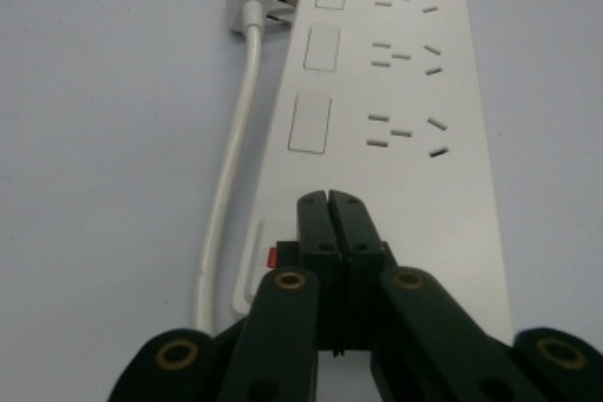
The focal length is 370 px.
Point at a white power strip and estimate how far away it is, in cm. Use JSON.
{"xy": [377, 138], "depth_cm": 14.2}
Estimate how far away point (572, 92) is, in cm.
18.8
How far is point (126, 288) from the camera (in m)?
0.137
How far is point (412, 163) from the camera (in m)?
0.136
